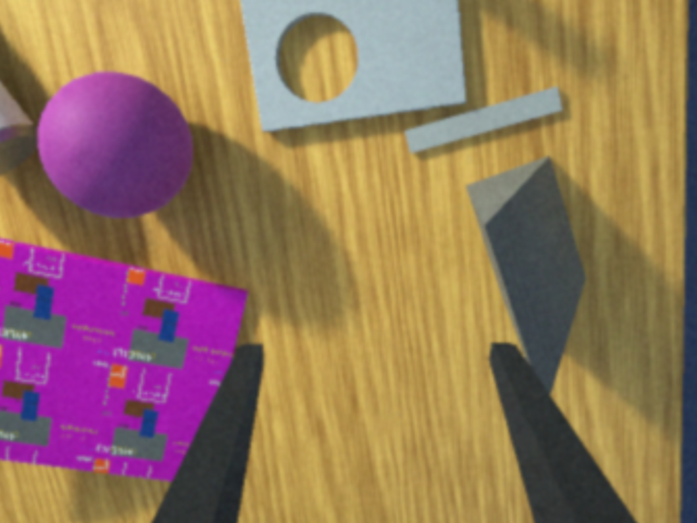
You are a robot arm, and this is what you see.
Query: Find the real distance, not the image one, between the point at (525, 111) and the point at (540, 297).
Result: 4.4 inches
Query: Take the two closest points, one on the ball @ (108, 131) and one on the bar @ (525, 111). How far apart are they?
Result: 4.3 inches
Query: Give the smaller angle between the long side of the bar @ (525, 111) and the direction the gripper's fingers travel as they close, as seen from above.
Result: 16°
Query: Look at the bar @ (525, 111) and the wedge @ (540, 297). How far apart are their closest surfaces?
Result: 0.8 inches
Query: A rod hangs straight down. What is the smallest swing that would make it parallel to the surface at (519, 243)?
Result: 20°
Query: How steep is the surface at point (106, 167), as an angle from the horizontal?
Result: 24°
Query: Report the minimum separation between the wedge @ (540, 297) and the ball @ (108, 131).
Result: 5.5 inches
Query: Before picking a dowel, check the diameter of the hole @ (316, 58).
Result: 1.7 inches
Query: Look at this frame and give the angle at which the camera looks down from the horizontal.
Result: 74°
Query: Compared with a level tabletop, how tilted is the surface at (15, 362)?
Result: 18°
